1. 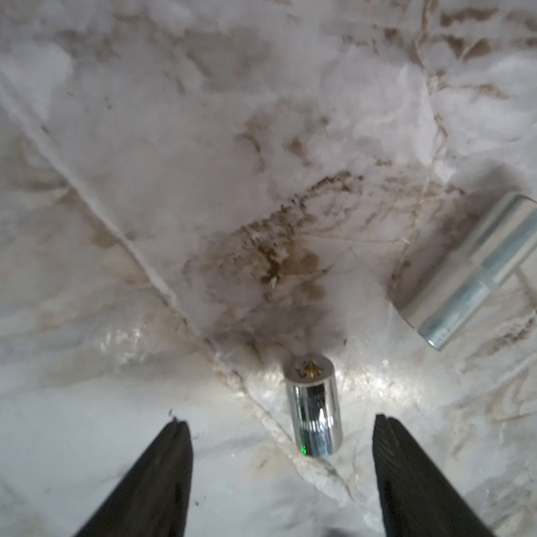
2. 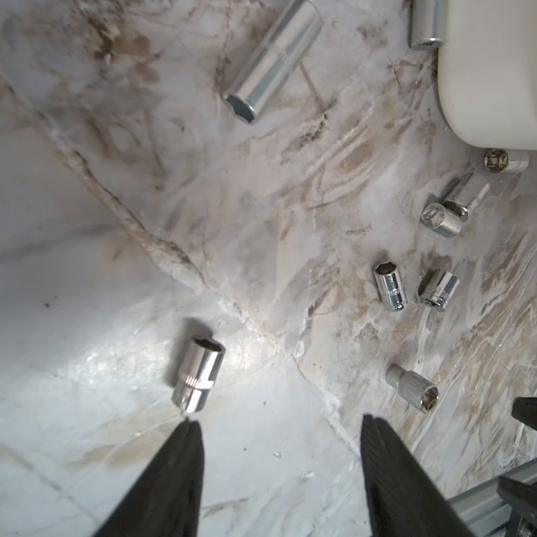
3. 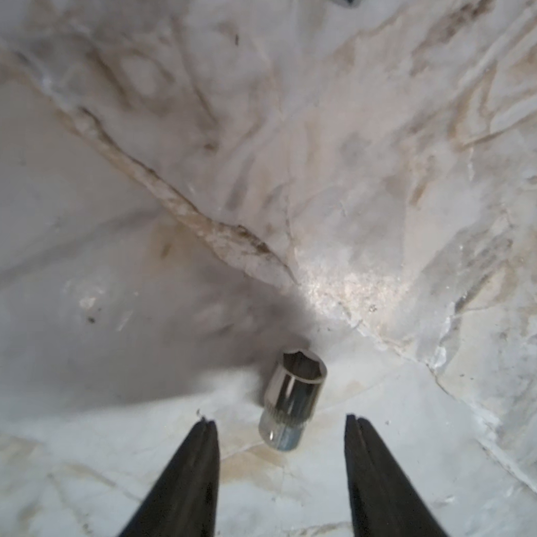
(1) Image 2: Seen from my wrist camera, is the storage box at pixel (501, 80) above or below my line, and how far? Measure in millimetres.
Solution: That's 78 mm up, gripper frame.
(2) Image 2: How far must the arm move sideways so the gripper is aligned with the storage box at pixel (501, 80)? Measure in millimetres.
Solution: About 101 mm right.
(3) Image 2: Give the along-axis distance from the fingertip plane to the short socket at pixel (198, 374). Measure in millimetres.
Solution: 39 mm ahead.
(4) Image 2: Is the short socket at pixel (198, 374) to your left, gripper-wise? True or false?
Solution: true
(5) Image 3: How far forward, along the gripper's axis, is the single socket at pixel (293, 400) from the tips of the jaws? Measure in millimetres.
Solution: Looks like 6 mm.
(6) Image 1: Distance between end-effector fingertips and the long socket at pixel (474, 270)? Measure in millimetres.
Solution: 69 mm from the fingertips.
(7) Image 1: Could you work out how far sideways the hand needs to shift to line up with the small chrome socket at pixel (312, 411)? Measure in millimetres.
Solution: Approximately 8 mm right.
